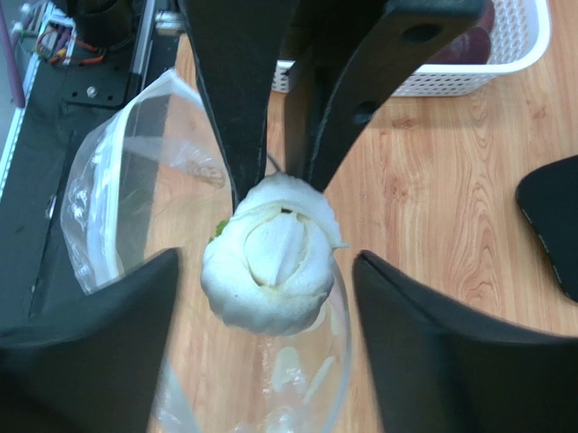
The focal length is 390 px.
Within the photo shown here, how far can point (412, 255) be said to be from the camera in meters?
0.434

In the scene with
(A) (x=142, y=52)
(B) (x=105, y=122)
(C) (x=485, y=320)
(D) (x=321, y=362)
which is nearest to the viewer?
(C) (x=485, y=320)

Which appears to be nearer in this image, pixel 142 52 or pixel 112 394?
pixel 112 394

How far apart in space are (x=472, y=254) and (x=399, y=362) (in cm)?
38.5

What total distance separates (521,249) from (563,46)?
30.7cm

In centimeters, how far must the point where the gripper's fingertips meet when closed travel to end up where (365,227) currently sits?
30.2

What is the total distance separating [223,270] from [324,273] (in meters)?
0.030

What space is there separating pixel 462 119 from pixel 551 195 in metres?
0.131

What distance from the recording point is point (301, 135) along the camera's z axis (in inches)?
4.91

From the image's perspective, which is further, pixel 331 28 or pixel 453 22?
pixel 331 28

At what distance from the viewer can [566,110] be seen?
1.695 ft

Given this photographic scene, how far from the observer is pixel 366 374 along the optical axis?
0.392 m

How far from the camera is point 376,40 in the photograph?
3.37 inches

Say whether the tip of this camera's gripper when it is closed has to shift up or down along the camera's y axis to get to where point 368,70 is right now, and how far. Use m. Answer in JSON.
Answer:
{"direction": "up", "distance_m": 0.052}

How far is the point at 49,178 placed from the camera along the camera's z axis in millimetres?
398

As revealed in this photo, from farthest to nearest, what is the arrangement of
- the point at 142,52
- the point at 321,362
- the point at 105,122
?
the point at 142,52 → the point at 105,122 → the point at 321,362

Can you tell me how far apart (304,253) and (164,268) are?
0.048 m

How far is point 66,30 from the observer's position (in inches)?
17.54

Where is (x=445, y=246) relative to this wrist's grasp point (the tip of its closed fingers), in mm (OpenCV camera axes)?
(183, 17, 293)

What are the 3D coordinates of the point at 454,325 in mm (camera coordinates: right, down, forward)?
(33, 22, 80)

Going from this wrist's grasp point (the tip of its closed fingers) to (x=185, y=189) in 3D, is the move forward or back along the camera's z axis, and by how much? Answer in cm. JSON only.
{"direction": "forward", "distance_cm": 27.2}

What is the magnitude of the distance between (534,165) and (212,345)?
1.421ft

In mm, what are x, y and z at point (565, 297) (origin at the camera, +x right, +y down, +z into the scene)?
(304, 89, 444)

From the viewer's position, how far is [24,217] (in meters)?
0.384

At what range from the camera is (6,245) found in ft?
1.229

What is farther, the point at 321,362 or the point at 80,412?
the point at 321,362

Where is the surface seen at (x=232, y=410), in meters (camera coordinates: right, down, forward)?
(-0.055, 0.185, 0.367)
